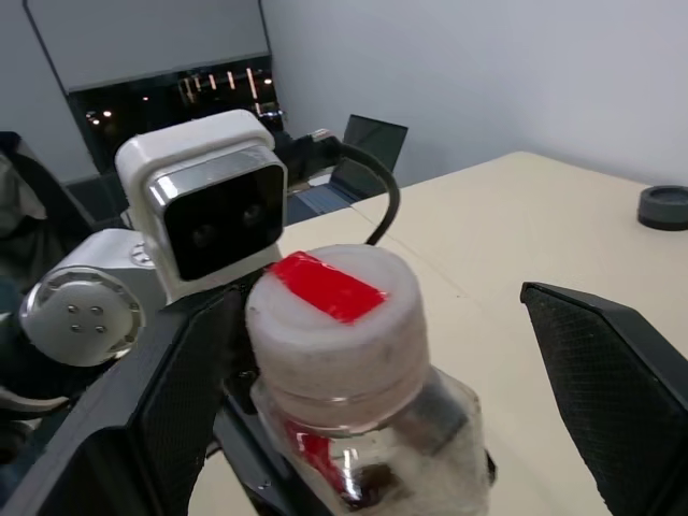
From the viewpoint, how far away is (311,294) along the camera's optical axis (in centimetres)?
9.5

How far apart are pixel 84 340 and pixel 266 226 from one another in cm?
14.6

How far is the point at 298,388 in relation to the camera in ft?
0.296

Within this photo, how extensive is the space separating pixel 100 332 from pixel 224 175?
0.494 ft

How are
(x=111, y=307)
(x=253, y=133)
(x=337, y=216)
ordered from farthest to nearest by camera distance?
(x=337, y=216), (x=111, y=307), (x=253, y=133)

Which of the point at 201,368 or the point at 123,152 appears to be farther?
the point at 123,152

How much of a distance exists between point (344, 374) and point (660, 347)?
0.054 metres

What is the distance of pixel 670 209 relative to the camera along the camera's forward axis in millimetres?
497

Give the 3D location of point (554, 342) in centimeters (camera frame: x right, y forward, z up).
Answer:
(4.6, 9.0, -1.8)

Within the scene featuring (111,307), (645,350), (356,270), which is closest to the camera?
(645,350)

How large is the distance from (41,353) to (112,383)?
0.218 meters

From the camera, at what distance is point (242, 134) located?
0.133 metres

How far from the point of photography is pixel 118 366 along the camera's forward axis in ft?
0.216

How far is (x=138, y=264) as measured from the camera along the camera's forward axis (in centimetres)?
21.1

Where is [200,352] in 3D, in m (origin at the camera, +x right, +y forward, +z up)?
(-0.025, 0.077, -0.017)

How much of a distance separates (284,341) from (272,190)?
0.217 feet

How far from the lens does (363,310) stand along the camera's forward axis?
0.089m

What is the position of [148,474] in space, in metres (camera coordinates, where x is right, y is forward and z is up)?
(-0.027, 0.059, -0.031)

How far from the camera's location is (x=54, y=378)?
0.245 metres

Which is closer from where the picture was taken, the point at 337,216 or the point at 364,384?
the point at 364,384

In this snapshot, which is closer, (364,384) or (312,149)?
(364,384)

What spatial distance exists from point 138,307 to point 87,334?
33 millimetres

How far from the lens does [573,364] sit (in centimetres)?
8.2
